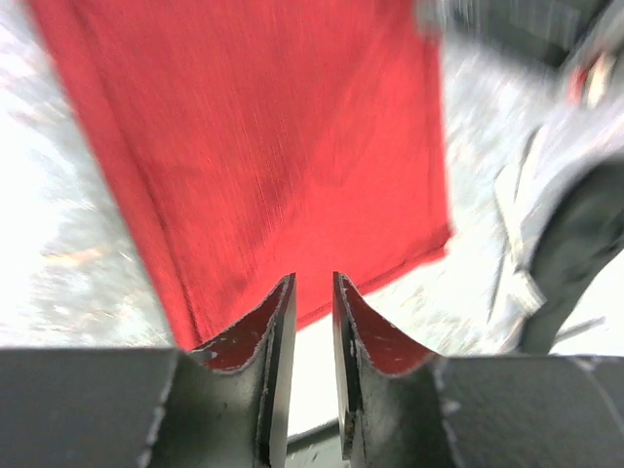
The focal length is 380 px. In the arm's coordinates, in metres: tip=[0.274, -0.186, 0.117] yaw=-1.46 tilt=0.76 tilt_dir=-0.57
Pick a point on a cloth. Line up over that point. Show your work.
Cloth: pixel (265, 134)
Spot straight below the gripper: (226, 219)
Offset right in the image ≈ 0.030 m
Offset up in the image ≈ 0.050 m
Image right, in the arm's axes = (cos(yaw), sin(yaw)) = (cos(-1.46), sin(-1.46)) = (0.111, -0.994)
Image up, in the arm's axes = (-sin(yaw), cos(yaw)) = (0.994, 0.111)
Move = offset right * image right + offset up * image up = 0.030 * (0.111, -0.994) + 0.050 * (0.994, 0.111) = (0.053, -0.024) m
Target = tip + move = (0.274, -0.186) + (0.053, -0.024) = (0.327, -0.210) m
Length of the move = sqrt(0.053^2 + (-0.024)^2) = 0.058 m
Lined up before the move (within 0.02 m)? 0.058 >= 0.02, so no
